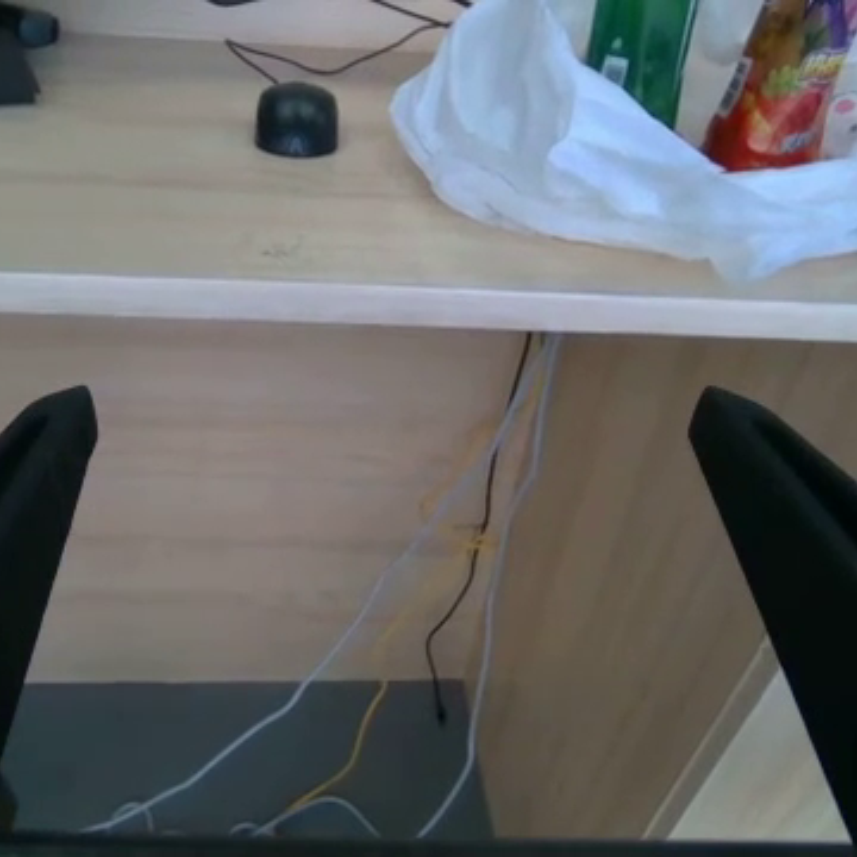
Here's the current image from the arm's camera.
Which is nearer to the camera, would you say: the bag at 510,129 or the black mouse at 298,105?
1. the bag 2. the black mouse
1. the bag
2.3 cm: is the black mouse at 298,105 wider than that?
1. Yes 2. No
1. Yes
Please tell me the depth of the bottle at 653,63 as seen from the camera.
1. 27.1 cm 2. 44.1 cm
2. 44.1 cm
